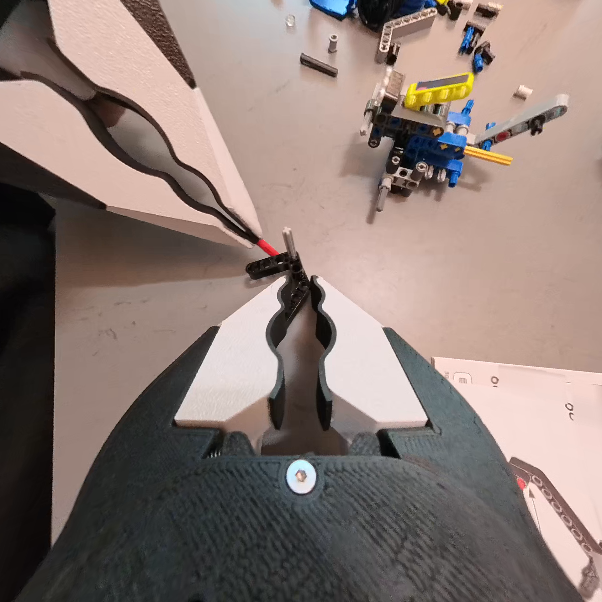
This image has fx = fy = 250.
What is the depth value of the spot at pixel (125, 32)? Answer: I'd estimate 3.3in.
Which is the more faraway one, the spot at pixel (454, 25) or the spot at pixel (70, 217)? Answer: My answer is the spot at pixel (454, 25).
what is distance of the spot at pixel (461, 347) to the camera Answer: 5.9in, roughly.
